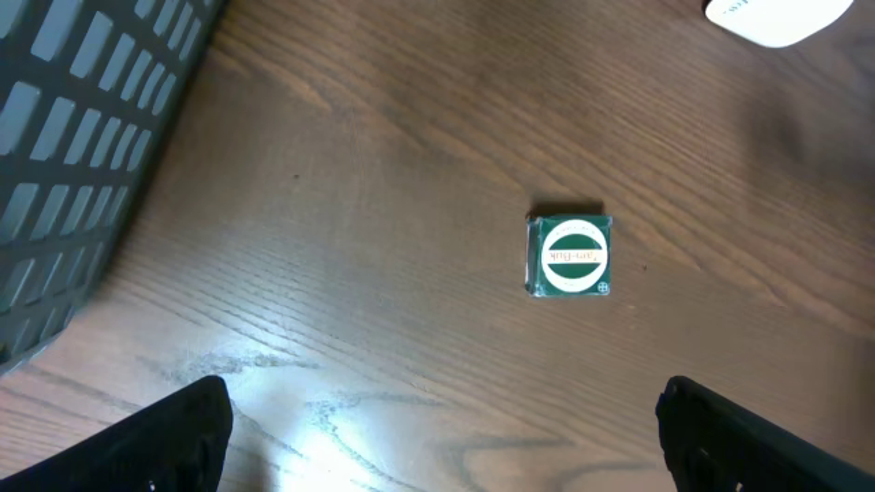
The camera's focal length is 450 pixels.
1. Tell me the sideways distance I'd have to cover to line up with the small green box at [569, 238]. Report lengths in cm.
The side-to-side move that centers the gripper on the small green box is 10.0 cm right.
2. How far ahead of your fingertips is the small green box, counting only the way the gripper faces in cm?
For the fingertips to be even with the small green box, the arm must advance 24.0 cm.
